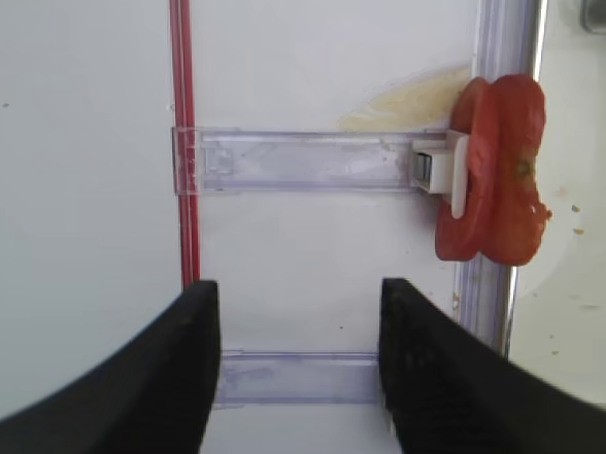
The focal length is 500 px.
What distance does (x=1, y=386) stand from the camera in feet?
1.084

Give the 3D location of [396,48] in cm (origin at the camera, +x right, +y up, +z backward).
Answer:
(5.1, 9.7, -27.1)

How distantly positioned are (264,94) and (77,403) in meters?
0.231

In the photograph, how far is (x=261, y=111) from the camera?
0.922ft

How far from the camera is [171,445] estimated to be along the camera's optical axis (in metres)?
0.081

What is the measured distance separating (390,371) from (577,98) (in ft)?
0.772

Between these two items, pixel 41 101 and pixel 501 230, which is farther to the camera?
pixel 41 101

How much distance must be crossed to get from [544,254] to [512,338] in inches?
2.19

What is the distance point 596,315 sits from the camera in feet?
1.025

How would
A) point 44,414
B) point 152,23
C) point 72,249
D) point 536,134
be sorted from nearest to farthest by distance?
point 44,414
point 536,134
point 152,23
point 72,249

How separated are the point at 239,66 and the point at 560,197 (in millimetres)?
196

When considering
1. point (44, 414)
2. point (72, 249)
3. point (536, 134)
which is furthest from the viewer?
point (72, 249)

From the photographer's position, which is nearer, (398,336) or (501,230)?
(398,336)

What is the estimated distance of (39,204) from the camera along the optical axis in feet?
0.973

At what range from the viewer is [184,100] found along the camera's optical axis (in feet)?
0.916

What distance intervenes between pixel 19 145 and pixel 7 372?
0.147 m

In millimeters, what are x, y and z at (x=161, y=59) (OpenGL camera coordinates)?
(-78, 92, -273)

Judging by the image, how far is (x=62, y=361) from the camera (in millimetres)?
325

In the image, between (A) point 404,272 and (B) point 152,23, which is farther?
(A) point 404,272

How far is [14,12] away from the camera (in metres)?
0.267

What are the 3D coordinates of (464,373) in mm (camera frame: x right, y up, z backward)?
(24, -22, -78)

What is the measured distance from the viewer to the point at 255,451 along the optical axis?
1.125ft

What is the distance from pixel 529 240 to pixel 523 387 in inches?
6.98
